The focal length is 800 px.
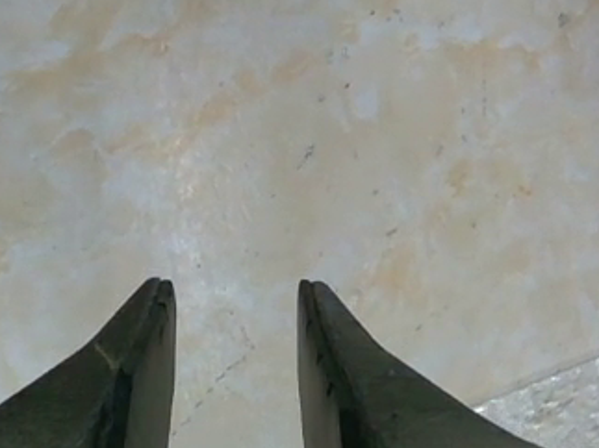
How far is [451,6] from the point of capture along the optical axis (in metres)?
0.318

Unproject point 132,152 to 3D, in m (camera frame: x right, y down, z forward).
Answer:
(-0.055, -0.023, 0.259)

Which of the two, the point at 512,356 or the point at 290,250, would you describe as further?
the point at 512,356

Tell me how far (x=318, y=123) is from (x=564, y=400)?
0.609 feet

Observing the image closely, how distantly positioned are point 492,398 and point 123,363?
28.5 centimetres

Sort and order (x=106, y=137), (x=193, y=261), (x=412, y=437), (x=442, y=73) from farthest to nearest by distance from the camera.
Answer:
(x=442, y=73) > (x=193, y=261) > (x=106, y=137) > (x=412, y=437)

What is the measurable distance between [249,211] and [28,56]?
0.303ft

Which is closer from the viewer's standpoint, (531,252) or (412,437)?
(412,437)

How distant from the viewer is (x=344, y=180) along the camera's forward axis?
11.92 inches

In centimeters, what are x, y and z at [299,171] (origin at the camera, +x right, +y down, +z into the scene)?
(-0.1, -1.9, 29.2)

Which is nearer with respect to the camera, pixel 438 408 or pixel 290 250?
pixel 438 408

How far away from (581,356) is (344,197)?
0.156m

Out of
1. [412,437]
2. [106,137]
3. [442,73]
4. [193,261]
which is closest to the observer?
[412,437]

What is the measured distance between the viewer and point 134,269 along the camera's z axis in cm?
26.4

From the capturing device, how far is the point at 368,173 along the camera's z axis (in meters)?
0.308

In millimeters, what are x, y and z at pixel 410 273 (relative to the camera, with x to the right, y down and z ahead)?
(43, 19, 325)

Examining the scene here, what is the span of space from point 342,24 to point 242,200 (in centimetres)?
7.5

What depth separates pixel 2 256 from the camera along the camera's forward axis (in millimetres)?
241

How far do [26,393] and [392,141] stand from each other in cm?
23.6

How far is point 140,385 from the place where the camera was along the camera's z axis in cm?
9.5

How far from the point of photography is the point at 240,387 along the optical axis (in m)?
0.291

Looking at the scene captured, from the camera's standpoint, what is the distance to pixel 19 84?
23.7 cm

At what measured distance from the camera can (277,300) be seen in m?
0.295
